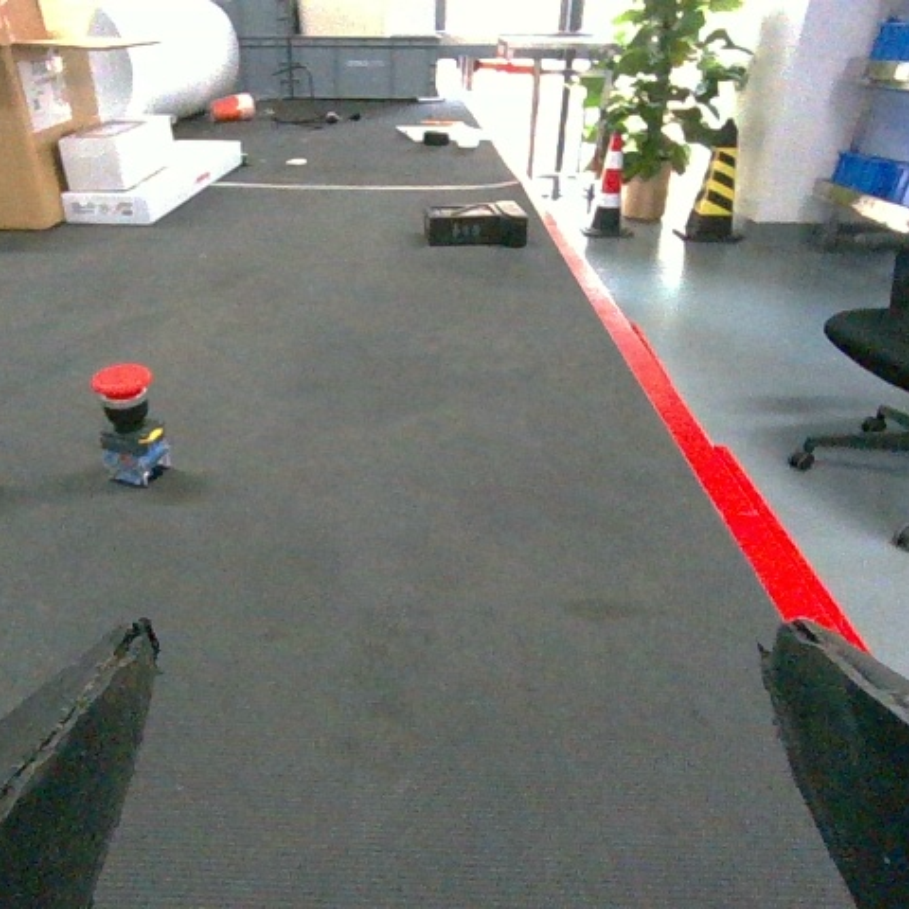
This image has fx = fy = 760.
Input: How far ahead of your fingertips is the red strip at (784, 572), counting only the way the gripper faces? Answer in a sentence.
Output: Along the tool axis, the red strip at (784, 572) sits beyond the tool tip by 30cm.
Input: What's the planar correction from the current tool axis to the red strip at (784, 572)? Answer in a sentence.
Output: The alignment correction needed for the red strip at (784, 572) in the gripper frame is 23cm right and 22cm down.
